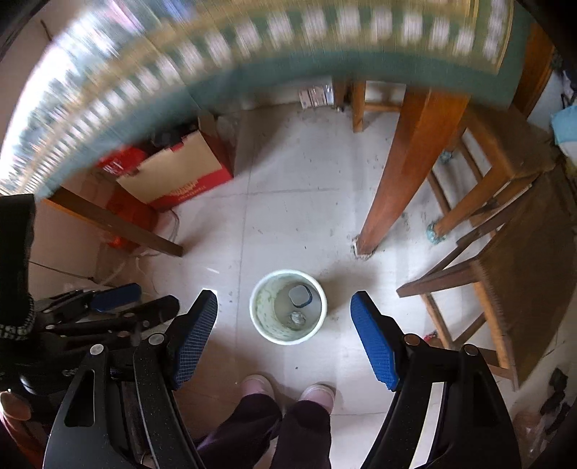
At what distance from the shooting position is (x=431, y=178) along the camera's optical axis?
21.64 inches

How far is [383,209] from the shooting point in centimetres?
34.9

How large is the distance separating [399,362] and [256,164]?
873 millimetres

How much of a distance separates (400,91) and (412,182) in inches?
34.08

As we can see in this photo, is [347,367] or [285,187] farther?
[285,187]

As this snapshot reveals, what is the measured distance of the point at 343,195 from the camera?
2.446ft

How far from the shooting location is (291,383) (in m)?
0.597

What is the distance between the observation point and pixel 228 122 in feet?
3.177

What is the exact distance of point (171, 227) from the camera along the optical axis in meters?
0.852

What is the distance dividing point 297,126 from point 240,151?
26.9 cm

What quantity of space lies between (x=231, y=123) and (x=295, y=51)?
1024mm

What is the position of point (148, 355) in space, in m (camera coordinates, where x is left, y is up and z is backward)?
(0.051, -0.044, -0.064)

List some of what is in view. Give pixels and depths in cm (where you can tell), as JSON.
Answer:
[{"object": "crumpled foil ball", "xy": [298, 319], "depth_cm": 62.8}, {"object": "floral tablecloth", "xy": [216, 71]}, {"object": "blue cup", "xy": [300, 296], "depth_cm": 64.9}, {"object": "wooden table leg", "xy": [400, 187], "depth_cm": 26.4}]

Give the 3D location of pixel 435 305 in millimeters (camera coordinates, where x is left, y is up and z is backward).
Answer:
(-359, -158, -418)

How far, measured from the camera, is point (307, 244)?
0.721 meters

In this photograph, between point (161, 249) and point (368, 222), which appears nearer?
point (368, 222)

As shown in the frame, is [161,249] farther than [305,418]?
Yes

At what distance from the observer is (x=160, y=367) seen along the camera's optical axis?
0.198 ft
